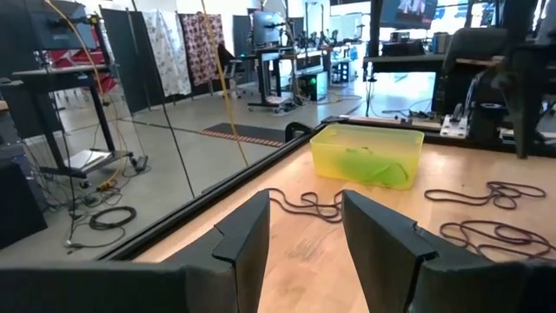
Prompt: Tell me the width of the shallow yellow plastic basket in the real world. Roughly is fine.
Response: 173 mm

